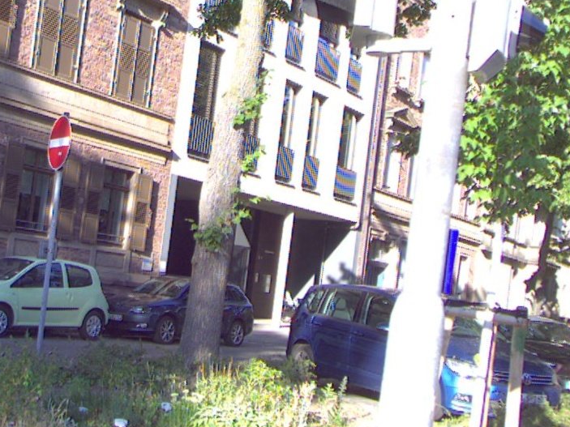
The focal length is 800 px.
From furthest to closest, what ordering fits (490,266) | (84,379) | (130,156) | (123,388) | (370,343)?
(490,266)
(130,156)
(370,343)
(84,379)
(123,388)

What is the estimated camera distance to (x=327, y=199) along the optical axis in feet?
97.3

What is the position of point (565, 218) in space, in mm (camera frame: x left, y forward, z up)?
(-4853, 15636, -118)

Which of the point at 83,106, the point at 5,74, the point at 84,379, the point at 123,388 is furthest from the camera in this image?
the point at 83,106

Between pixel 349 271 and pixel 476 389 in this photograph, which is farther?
pixel 349 271

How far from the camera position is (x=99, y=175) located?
65.9ft

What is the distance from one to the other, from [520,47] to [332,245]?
29.6m

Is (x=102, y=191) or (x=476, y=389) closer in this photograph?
(x=476, y=389)

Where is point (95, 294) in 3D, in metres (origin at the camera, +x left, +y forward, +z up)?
(3.69, 15.17, -1.50)

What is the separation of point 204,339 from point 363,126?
879 inches

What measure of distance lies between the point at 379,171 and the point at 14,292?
21311 millimetres

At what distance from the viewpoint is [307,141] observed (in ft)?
93.0

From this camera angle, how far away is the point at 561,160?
20.2ft

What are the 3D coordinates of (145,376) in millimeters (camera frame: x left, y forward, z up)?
(1511, 8541, -1710)

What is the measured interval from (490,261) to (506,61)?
4255 centimetres

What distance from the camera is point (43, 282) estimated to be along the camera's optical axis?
15.8m

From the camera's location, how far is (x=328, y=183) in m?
29.7

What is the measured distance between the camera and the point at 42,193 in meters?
19.5

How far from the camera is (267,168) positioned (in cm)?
2643

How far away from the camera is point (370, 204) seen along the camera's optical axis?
105ft

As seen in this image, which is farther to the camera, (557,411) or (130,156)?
(130,156)

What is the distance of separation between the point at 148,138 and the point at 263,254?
10.5 meters

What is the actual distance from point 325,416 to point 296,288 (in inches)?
942
